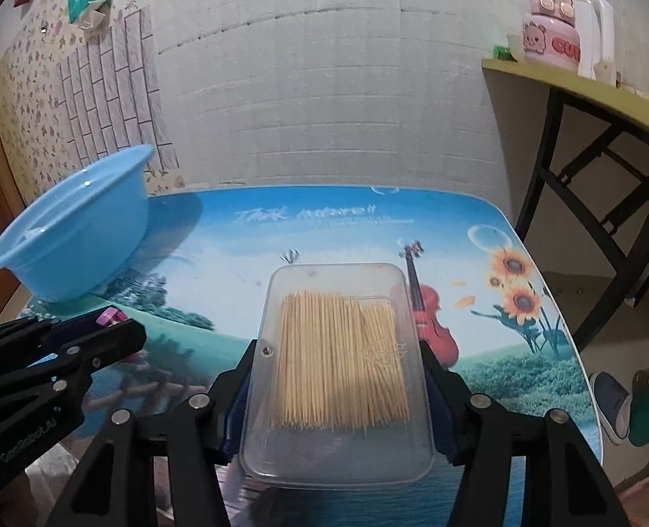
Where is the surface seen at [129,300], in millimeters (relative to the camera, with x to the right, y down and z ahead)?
(-178, 32, 214)

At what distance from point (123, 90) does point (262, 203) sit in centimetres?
85.6

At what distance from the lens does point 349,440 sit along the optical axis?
0.257 feet

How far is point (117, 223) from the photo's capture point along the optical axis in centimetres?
22.3

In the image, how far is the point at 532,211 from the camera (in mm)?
599

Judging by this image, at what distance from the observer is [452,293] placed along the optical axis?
199 mm

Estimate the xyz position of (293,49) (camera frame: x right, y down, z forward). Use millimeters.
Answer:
(-84, -531, 559)

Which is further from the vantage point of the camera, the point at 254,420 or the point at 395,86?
the point at 395,86

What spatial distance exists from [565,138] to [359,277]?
0.815 metres

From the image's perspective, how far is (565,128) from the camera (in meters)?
0.483

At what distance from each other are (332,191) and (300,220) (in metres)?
0.074

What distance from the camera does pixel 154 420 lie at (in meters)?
0.066

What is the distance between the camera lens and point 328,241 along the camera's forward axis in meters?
0.260

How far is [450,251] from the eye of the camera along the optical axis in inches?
9.39

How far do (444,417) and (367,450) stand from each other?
0.026 m

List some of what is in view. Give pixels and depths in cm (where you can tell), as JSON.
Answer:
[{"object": "clear toothpick box", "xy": [337, 370]}, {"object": "table", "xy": [244, 249], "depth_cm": 25.9}]

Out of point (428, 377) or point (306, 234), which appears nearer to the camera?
point (428, 377)
